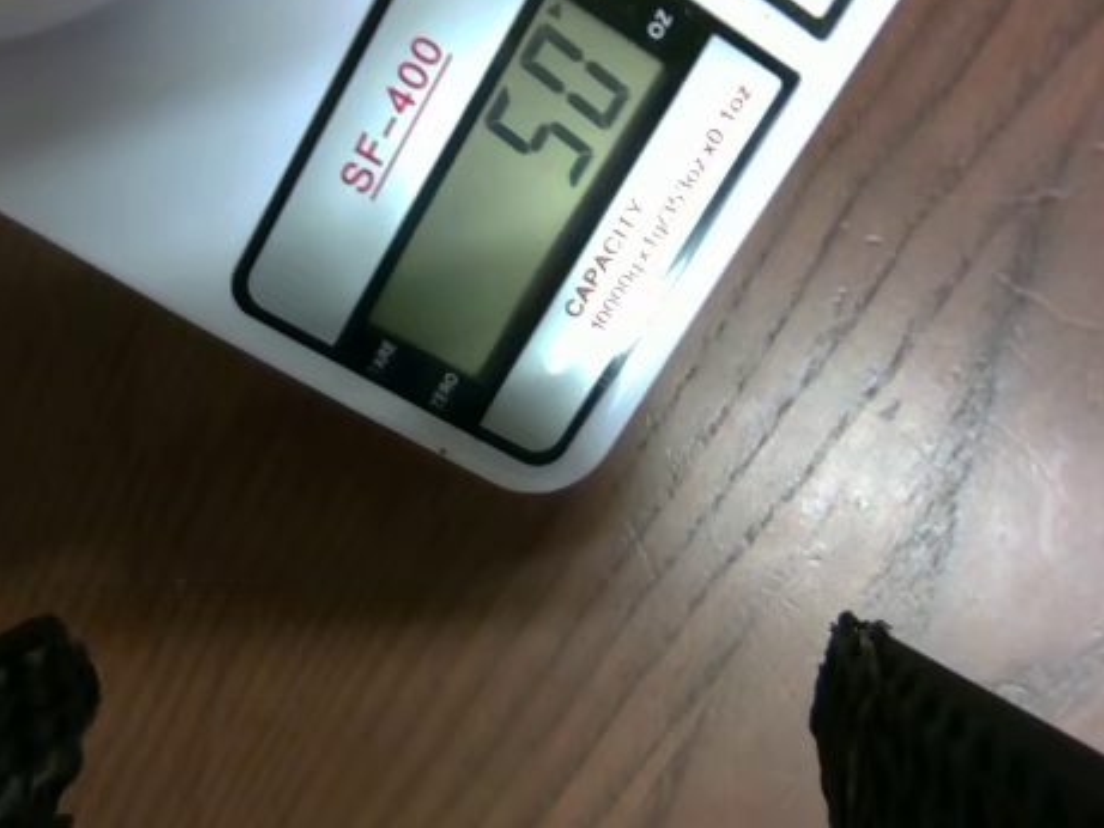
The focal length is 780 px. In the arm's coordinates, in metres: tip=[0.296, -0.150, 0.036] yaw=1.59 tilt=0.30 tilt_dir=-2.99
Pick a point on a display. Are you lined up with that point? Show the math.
Display: pixel (580, 77)
Where the gripper would land: (465, 539)
Gap right in the image ≈ 0.016 m
Gap up in the image ≈ 0.076 m
Image right, in the arm's axes = (cos(yaw), sin(yaw)) = (cos(1.59), sin(1.59)) = (-0.019, 1.000)
Image up, in the arm's axes = (-sin(yaw), cos(yaw)) = (-1.000, -0.019)
Move = gap right × image right + gap up × image up = 0.016 × (-0.019, 1.000) + 0.076 × (-1.000, -0.019) = (-0.076, 0.015) m
New position = tip + move = (0.296, -0.150) + (-0.076, 0.015) = (0.220, -0.135) m
Length of the move = √((-0.076)² + 0.015²) = 0.077 m
Lined up (within 0.02 m)? 0.077 ≥ 0.02, so no
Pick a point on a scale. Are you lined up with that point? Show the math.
Scale: pixel (425, 168)
Where the gripper would land: (465, 539)
Gap right in the image ≈ -0.006 m
Gap up in the image ≈ 0.063 m
Image right, in the arm's axes = (cos(yaw), sin(yaw)) = (cos(1.59), sin(1.59)) = (-0.019, 1.000)
Image up, in the arm's axes = (-sin(yaw), cos(yaw)) = (-1.000, -0.019)
Move = gap right × image right + gap up × image up = -0.006 × (-0.019, 1.000) + 0.063 × (-1.000, -0.019) = (-0.063, -0.007) m
New position = tip + move = (0.296, -0.150) + (-0.063, -0.007) = (0.233, -0.157) m
Length of the move = √((-0.063)² + (-0.007)²) = 0.063 m
Lined up (within 0.02 m)? 0.063 ≥ 0.02, so no
